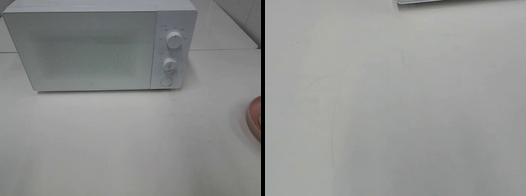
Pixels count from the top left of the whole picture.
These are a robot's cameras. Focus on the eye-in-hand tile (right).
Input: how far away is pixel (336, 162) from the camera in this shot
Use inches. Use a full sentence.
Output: Pixel (336, 162) appears at a camera distance of 17.1in.
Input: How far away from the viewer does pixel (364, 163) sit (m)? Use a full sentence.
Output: In camera coordinates, pixel (364, 163) has a depth of 0.434m.
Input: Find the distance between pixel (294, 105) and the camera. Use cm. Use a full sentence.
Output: The depth of pixel (294, 105) is 48.9cm.
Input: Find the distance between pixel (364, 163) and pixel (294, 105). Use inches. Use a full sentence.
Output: Taking depth into account, pixel (364, 163) and pixel (294, 105) are 4.4in apart.
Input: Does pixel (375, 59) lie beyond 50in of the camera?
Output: Nope.
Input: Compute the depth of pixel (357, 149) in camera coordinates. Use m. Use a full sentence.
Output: Measured from the camera, pixel (357, 149) is 0.446m away.
